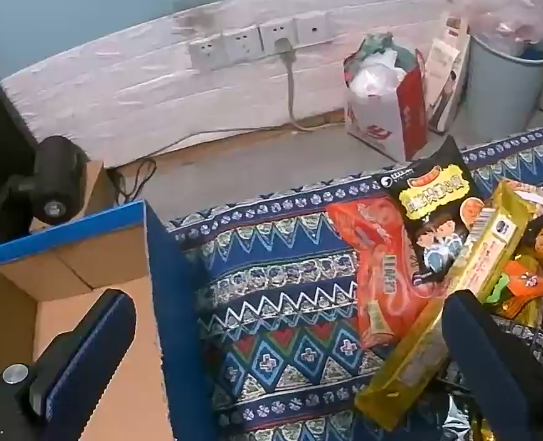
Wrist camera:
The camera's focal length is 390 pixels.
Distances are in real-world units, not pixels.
(1) how far point (405, 297) from point (463, 133)
A rough figure will do.
Solution: 79 cm
(2) Is point (333, 235) more remote from the camera than point (119, 163)? (yes/no)
Solution: no
(3) Checking: how far is point (76, 284) from my camera right now? A rough figure will do.
Solution: 39 cm
(4) What's the z-distance of point (463, 133) from the camera? A rough figure will do.
Solution: 93 cm
(5) Determine whether point (405, 297) is located at a distance greater than 20 cm from the camera. (yes/no)
Solution: yes
(6) What's the additional depth of point (301, 144) compared with point (417, 406)? A rough figure will do.
Solution: 73 cm
